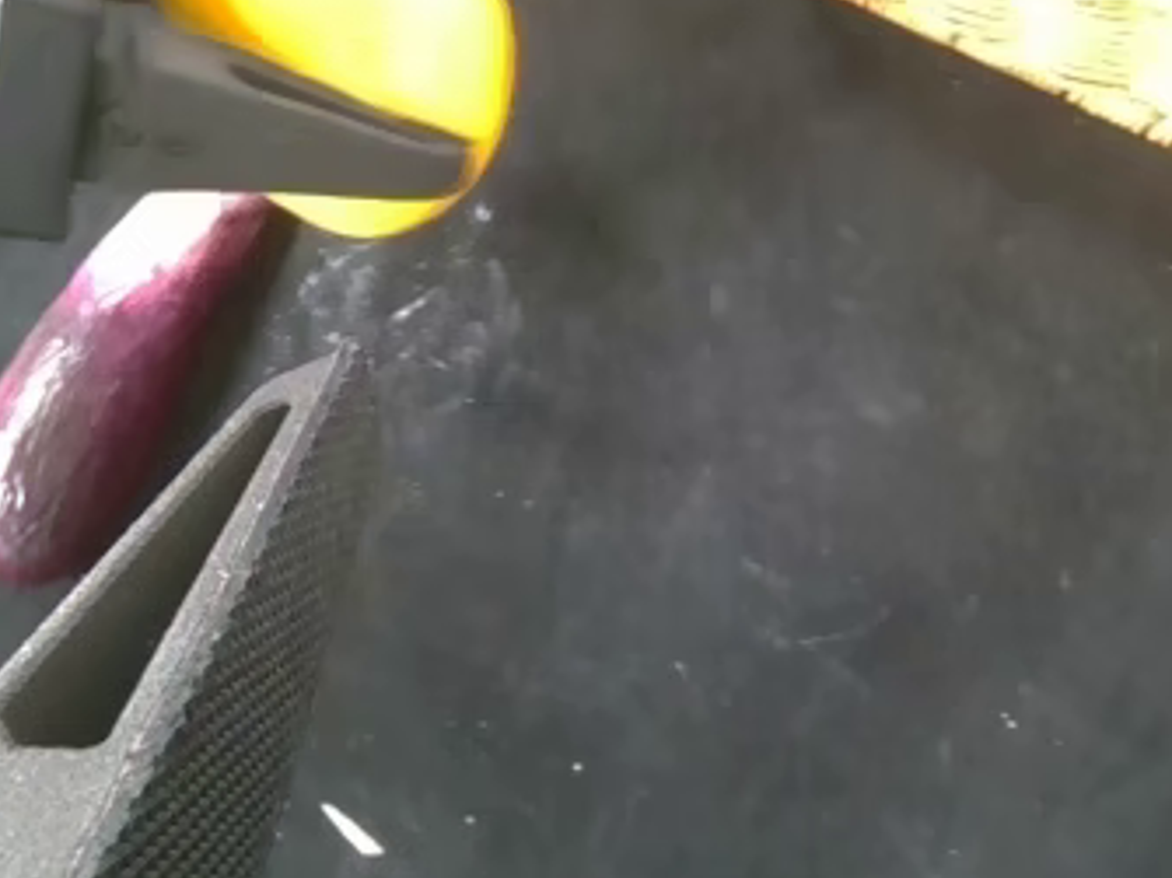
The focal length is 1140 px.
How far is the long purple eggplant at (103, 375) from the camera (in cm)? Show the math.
True span ≈ 4.5 cm
Edges: (25, 337), (172, 410)
Apparent span = √((172 − 25)² + (410 − 337)²) = 164 px
Distance from the camera = focal length × true span ÷ apparent span = 1140 × 4.5 ÷ 164 = 31.3 cm
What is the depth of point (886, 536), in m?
0.284
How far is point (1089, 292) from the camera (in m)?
0.279
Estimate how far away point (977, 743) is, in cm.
26.9
